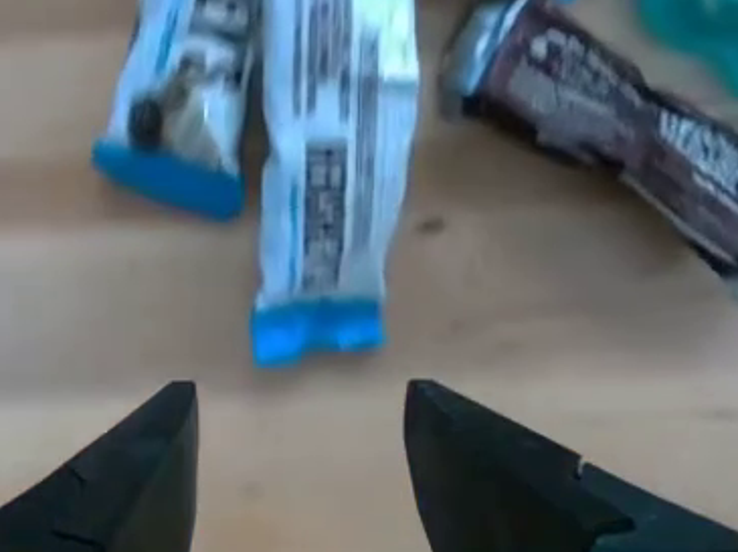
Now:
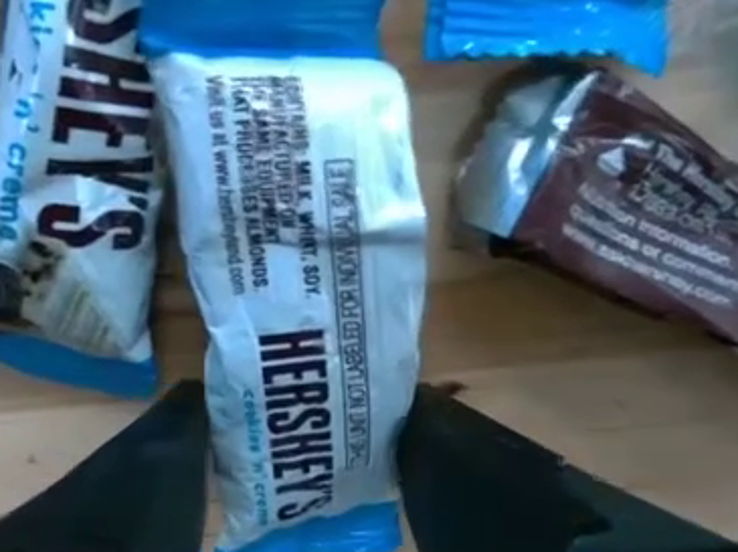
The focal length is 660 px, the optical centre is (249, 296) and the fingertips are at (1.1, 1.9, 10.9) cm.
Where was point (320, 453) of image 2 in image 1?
[335, 240]
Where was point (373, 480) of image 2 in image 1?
[368, 272]
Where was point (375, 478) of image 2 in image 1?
[370, 271]
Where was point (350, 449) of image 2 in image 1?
[356, 241]
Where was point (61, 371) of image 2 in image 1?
[175, 186]
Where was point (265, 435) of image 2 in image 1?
[301, 220]
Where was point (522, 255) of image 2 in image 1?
[483, 112]
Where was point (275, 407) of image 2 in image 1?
[310, 200]
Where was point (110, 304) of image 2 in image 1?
[217, 130]
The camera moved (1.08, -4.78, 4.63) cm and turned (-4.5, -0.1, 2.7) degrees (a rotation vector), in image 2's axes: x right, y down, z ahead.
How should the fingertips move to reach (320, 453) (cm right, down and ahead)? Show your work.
Same point in image 1: (335, 240)
Lens distortion: small
Corrected for the turn = (335, 240) rotated by (4.5, 0.1, -2.7) degrees = (333, 183)
Parallax in y = 183 - 453 = -270 px
Pixels from centre = 183 - 296 = -113 px
Depth = (focal length · move down - pixels from centre · move ahead) / parallax = (660 · (-4.78) - (-113) · 4.63) / (-270) = (-3154.8 - (-523.19)) / (-270) = -2631.61 / (-270) = 9.7 cm
Right of the camera = (x - centre x) · depth / focal length = (320 - 249) · 9.7 / 660 = 1.0 cm
Down from the camera = (y - centre y) · depth / focal length = (453 - 296) · 9.7 / 660 = 2.3 cm
Offset = (right, down, depth) - fingertips = (1.0, 2.3, 9.7) - (1.1, 1.9, 10.9) = (-0.1, 0.4, -1.2) cm
If I closed now, would that point be between the fingertips? yes
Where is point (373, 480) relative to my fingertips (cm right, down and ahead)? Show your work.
Same point in image 1: (368, 272)
Lens distortion: small
Corrected for the turn = (368, 272) rotated by (4.5, 0.1, -2.7) degrees = (367, 214)
Parallax in y = 214 - 480 = -266 px
Pixels from centre = 214 - 296 = -82 px
Depth = (focal length · move down - pixels from centre · move ahead) / parallax = (660 · (-4.78) - (-82) · 4.63) / (-266) = (-3154.8 - (-379.66)) / (-266) = -2775.14 / (-266) = 10.4 cm
Right of the camera = (x - centre x) · depth / focal length = (373 - 249) · 10.4 / 660 = 2.0 cm
Down from the camera = (y - centre y) · depth / focal length = (480 - 296) · 10.4 / 660 = 2.9 cm
Offset = (right, down, depth) - fingertips = (2.0, 2.9, 10.4) - (1.1, 1.9, 10.9) = (0.9, 1.0, -0.5) cm
If I closed now, would that point be between the fingertips? yes
